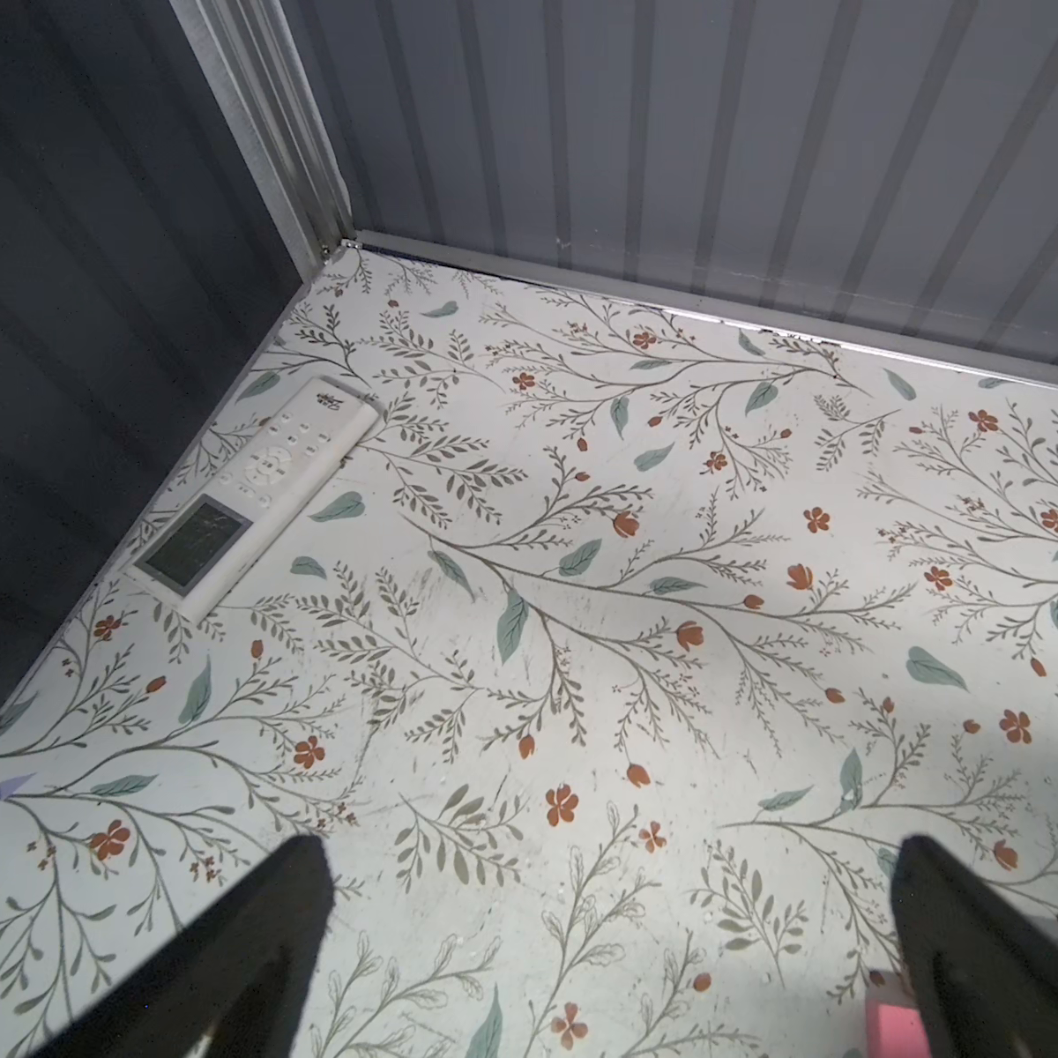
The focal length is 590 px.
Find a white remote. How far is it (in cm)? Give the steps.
Position in the image: (270, 479)
Edge pixels: (224, 466), (287, 525)
Size in pixels = √((287 - 224)² + (525 - 466)²) = 86 px
True size ≈ 5.3 cm
Depth = focal length × true size / size in pixels = 590 × 5.3 / 86 = 36.4 cm
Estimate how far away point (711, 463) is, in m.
0.381
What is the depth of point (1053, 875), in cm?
27.3
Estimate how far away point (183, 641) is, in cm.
32.0
